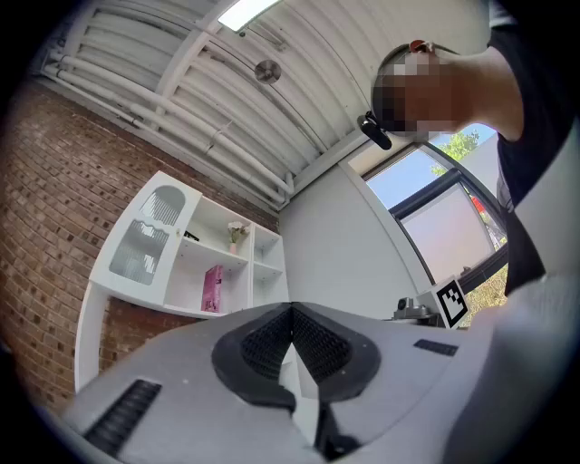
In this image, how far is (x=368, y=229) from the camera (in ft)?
3.507

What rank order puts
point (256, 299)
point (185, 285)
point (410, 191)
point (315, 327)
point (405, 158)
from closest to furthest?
point (315, 327)
point (185, 285)
point (256, 299)
point (410, 191)
point (405, 158)

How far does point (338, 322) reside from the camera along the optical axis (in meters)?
0.071

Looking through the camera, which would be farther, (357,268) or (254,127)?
(254,127)

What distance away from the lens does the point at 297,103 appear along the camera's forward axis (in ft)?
3.969

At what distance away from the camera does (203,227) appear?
0.932 metres

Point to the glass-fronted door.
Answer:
(145,240)

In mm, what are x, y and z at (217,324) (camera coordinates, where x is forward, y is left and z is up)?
(65, 43, -55)

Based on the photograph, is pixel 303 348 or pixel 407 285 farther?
pixel 407 285

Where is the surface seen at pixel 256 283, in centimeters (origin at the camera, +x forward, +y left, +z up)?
(105.0, 28.3, -42.2)

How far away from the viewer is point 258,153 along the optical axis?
1.604m

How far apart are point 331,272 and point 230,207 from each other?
121.4 centimetres

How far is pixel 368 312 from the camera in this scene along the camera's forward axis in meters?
0.807

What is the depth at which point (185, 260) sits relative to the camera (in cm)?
71.6

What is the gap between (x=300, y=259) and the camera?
1447 mm

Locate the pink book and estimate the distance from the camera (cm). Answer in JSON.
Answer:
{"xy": [213, 288], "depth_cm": 60.3}

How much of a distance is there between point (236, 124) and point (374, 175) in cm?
177.9

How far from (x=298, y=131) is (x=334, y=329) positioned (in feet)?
6.326

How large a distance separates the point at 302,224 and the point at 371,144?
1.313m
